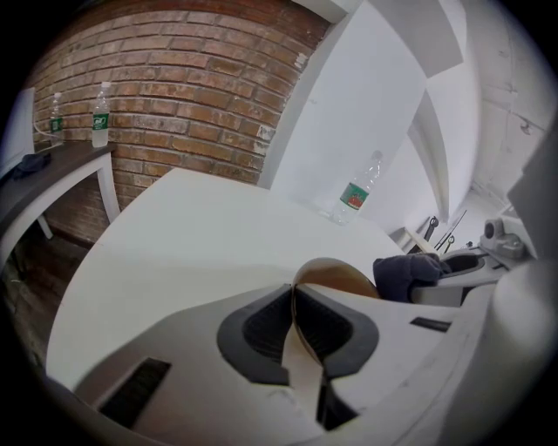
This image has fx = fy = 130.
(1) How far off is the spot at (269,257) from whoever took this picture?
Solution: 17.5 centimetres
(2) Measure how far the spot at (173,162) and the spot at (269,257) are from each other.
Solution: 50.6 centimetres
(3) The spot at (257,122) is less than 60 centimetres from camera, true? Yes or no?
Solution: Yes
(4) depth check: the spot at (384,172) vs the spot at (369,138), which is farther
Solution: The spot at (384,172)
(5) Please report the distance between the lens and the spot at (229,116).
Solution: 35.2 centimetres
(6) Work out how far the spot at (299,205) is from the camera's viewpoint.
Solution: 36.4 centimetres
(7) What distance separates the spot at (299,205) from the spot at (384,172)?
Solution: 38.4 centimetres
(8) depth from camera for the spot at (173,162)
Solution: 37.2 centimetres
